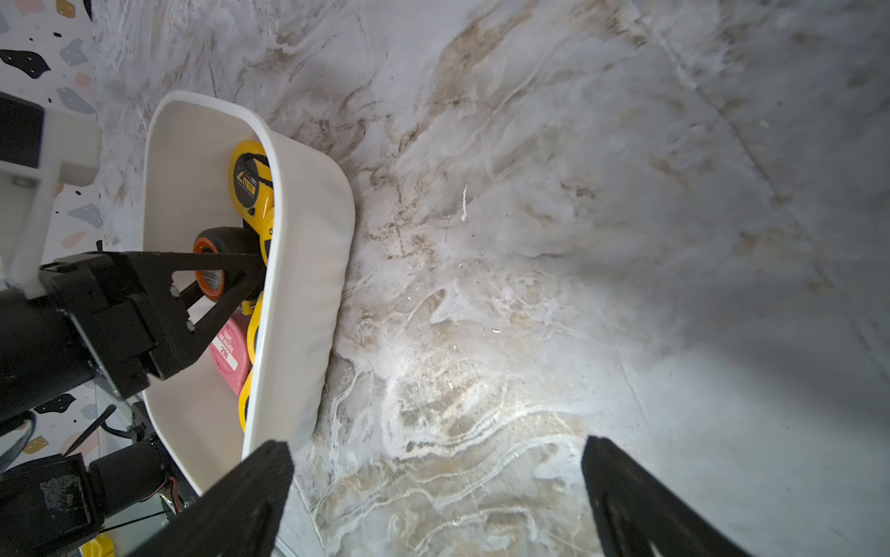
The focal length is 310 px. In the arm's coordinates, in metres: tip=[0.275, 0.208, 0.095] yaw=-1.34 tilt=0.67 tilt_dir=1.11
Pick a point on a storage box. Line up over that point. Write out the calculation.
Storage box: at (308, 269)
Where the gripper would land: (520, 373)
Error right in the image ≈ -0.109 m
Error up in the image ≈ 0.048 m
Image right, in the arm's axes = (cos(yaw), sin(yaw)) = (cos(-1.34), sin(-1.34)) = (0.229, -0.973)
Image up, in the arm's axes = (-sin(yaw), cos(yaw)) = (0.973, 0.229)
Move = error right * image right + error up * image up = -0.109 * (0.229, -0.973) + 0.048 * (0.973, 0.229) = (0.022, 0.117) m
Goal = tip + move = (0.275, 0.208) + (0.022, 0.117) = (0.297, 0.325) m
Distance to move = sqrt(0.022^2 + 0.117^2) = 0.119 m
Lined up already (within 0.02 m)? 0.119 >= 0.02, so no
